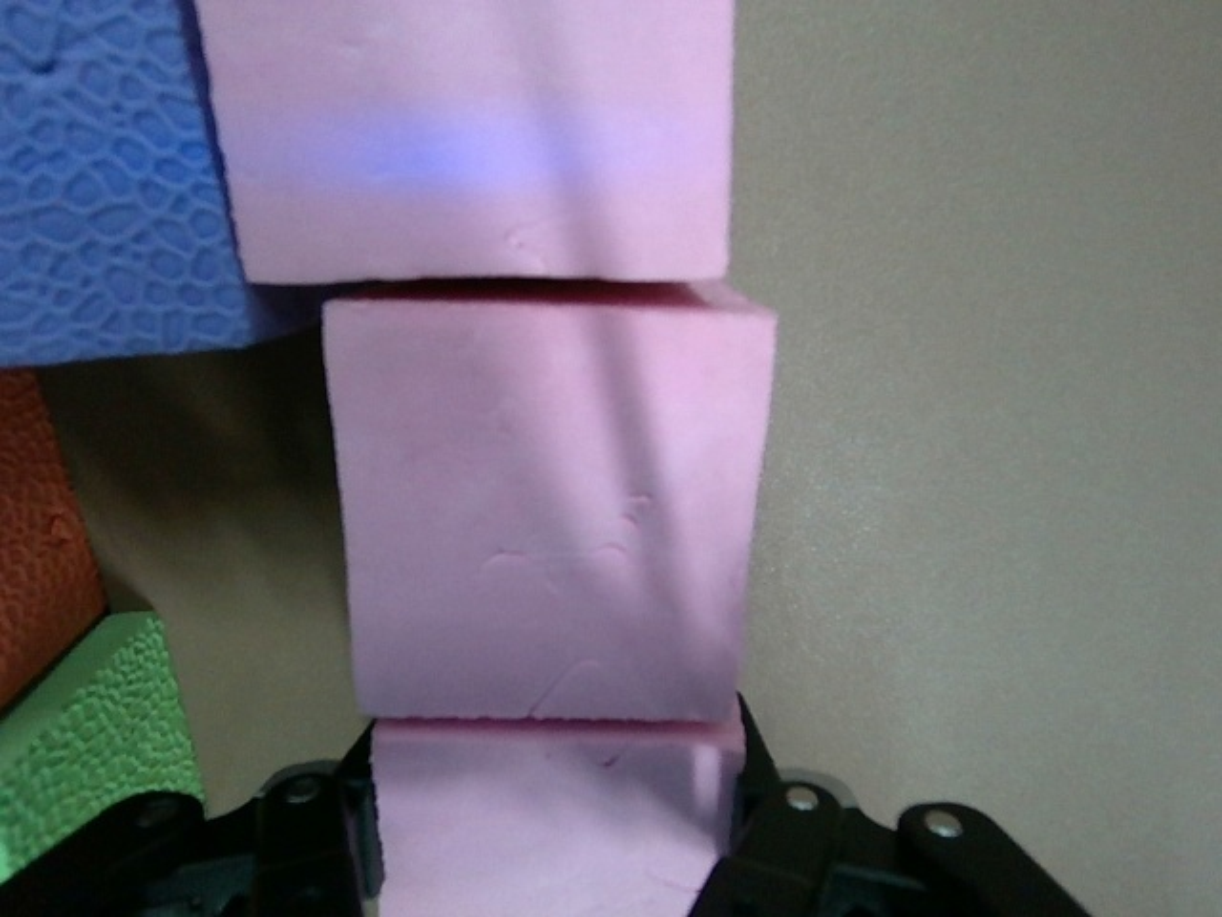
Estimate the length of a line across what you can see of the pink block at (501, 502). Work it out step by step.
Actual size ≈ 5.7 cm
Edges: (342, 502), (753, 502)
Size in pixels = 753 - 342 = 411 px
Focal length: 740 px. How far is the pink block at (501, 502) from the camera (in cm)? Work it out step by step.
Depth = focal length · actual size / size in pixels = 740 · 5.7 / 411 = 10.3 cm
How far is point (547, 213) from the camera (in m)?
0.090
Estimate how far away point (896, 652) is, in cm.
18.1
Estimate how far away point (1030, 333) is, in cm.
15.7
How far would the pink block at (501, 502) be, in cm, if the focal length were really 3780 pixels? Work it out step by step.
Depth = focal length · actual size / size in pixels = 3780 · 5.7 / 411 = 52.4 cm
